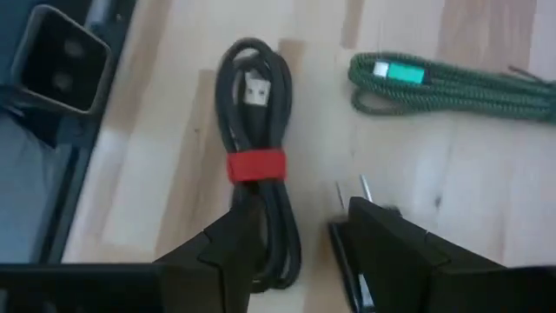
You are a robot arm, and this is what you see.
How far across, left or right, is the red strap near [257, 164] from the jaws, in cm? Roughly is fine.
left by 2 centimetres

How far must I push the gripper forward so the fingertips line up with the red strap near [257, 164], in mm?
24 millimetres

